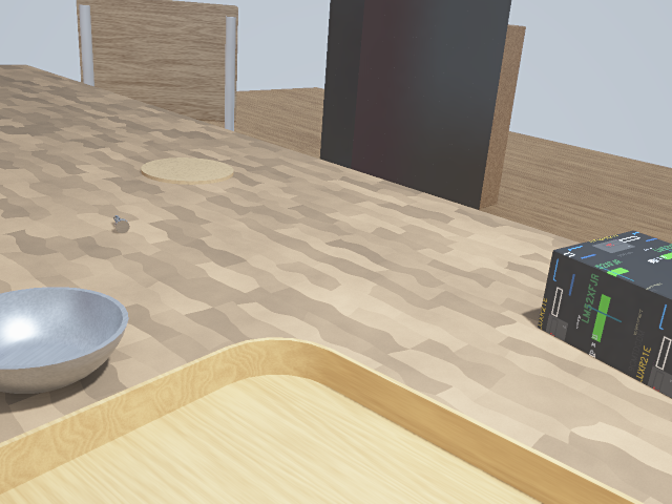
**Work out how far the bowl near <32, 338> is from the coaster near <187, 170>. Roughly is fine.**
About 40 cm.

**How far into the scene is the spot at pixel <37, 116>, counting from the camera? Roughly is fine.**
About 100 cm.

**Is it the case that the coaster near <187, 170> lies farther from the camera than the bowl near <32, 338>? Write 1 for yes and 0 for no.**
1

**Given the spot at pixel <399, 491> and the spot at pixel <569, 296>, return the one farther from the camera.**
The spot at pixel <569, 296>.

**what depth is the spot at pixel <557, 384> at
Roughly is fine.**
About 40 cm.

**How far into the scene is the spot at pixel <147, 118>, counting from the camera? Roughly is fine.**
About 105 cm.

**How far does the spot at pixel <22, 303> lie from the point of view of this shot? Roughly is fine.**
About 40 cm.

